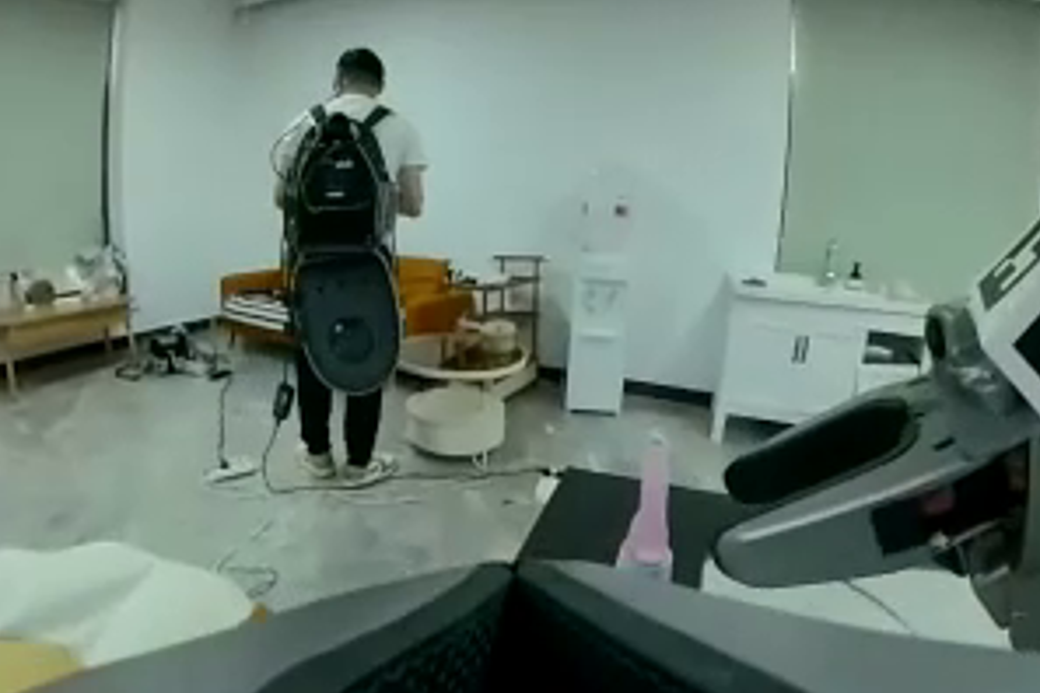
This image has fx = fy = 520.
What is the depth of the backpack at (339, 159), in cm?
149.7
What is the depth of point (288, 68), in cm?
368.5
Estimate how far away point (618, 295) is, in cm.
267.0
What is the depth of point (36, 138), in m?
2.696
